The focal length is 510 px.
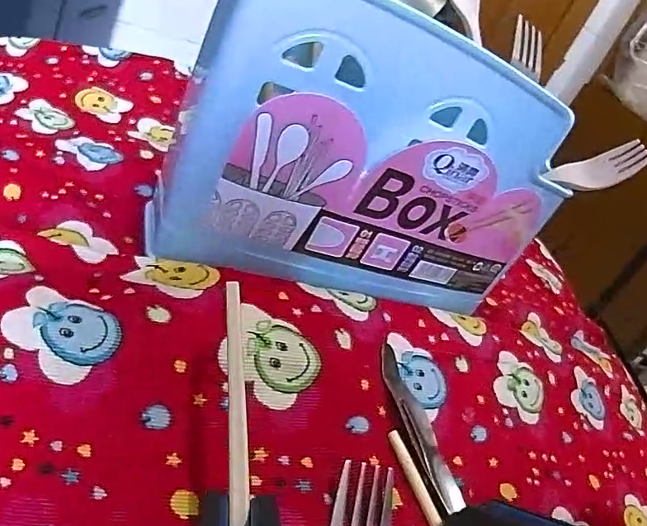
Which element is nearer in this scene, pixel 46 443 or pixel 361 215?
pixel 46 443

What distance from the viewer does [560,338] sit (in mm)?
359

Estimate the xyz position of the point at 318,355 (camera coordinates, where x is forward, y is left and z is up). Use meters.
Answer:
(0.192, 0.002, -0.035)

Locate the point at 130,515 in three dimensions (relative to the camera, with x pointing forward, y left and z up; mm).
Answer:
(120, 52, -68)

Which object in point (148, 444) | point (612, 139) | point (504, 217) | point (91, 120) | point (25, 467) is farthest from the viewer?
point (612, 139)

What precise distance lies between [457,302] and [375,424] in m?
0.113

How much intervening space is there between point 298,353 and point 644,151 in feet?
0.710

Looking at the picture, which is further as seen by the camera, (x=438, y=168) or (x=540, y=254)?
(x=540, y=254)

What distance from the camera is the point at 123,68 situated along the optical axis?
14.03 inches

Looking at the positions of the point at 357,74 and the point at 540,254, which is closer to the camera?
the point at 357,74

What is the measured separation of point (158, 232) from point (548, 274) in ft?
1.153

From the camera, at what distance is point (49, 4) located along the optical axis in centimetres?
81.7

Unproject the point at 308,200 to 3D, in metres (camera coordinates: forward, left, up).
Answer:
(0.205, 0.006, 0.025)

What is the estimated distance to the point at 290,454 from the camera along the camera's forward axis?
16.2 centimetres

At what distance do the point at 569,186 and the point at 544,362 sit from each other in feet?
0.335

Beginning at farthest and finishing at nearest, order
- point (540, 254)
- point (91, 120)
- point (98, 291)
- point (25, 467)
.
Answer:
point (540, 254) > point (91, 120) > point (98, 291) > point (25, 467)

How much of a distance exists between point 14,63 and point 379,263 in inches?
11.95

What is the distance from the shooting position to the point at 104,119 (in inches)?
11.89

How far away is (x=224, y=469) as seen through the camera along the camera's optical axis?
0.148 meters

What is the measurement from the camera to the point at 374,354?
0.692 ft

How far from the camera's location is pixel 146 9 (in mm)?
1258

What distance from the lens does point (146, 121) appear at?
31.7 cm

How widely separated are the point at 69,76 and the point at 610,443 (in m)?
0.436
